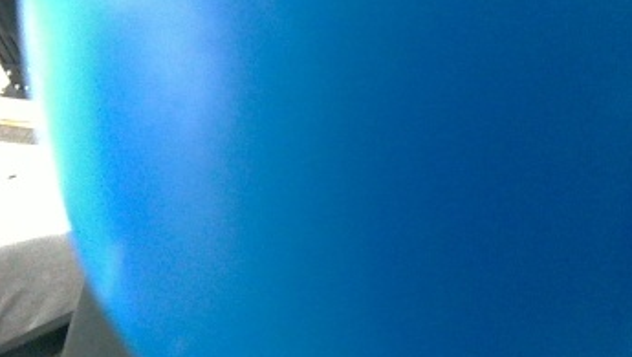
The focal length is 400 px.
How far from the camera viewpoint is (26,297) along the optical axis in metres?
0.31

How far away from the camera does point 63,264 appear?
0.34m

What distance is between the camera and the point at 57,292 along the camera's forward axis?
0.32 metres

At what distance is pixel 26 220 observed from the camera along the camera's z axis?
0.86 m

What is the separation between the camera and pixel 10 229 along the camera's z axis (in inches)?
32.88

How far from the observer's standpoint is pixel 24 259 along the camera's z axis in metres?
0.33

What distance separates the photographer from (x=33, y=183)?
3.017 feet

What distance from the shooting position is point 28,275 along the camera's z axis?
1.058ft

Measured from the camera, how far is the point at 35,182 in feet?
3.03

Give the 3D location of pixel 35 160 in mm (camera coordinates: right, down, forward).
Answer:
(-706, -46, 963)
